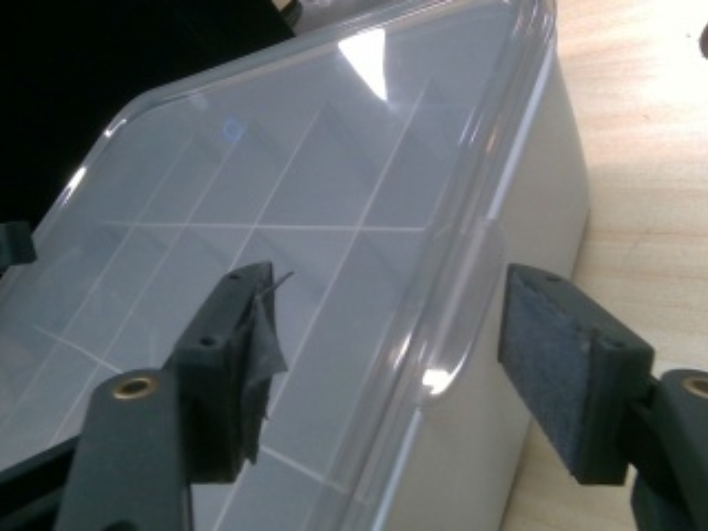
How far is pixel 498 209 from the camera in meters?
0.12

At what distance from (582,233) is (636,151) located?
4.1 centimetres

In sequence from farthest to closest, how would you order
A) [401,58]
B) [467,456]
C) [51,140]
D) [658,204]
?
[51,140], [401,58], [658,204], [467,456]

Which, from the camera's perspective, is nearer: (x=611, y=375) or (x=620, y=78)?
(x=611, y=375)

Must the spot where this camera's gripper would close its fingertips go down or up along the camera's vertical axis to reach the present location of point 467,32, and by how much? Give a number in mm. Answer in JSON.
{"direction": "up", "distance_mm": 97}

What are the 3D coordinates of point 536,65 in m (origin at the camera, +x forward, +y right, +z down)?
(0.142, 0.054, -0.059)

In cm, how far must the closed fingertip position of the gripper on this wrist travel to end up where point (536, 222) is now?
6.6

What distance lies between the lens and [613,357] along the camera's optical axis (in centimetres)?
7.0

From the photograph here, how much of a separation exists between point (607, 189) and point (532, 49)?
78mm

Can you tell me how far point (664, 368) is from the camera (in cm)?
15.3

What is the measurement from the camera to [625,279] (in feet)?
0.57

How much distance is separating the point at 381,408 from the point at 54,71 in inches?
27.72

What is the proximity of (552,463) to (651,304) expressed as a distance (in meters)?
0.06

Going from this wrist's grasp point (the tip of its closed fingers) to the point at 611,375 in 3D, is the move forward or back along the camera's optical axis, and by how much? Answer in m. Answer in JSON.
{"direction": "back", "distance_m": 0.041}

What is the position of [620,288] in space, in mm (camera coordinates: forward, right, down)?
(172, 95, 8)

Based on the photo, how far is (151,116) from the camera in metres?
0.33

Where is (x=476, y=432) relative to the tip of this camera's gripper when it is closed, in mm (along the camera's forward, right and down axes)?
(19, 27, 39)

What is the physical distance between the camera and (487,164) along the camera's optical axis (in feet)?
0.42

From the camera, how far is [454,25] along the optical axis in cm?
19.1

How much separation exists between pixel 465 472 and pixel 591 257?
10.1cm

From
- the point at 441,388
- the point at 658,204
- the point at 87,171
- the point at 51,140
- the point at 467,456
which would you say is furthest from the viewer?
the point at 51,140

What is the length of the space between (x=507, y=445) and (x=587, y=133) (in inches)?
5.55

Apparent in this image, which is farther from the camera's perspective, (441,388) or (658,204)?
(658,204)

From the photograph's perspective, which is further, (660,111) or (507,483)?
(660,111)

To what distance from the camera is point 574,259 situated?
18.4 cm

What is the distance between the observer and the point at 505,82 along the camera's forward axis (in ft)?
0.45

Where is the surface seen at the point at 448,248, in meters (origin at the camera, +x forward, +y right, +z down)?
(0.119, 0.023, -0.004)
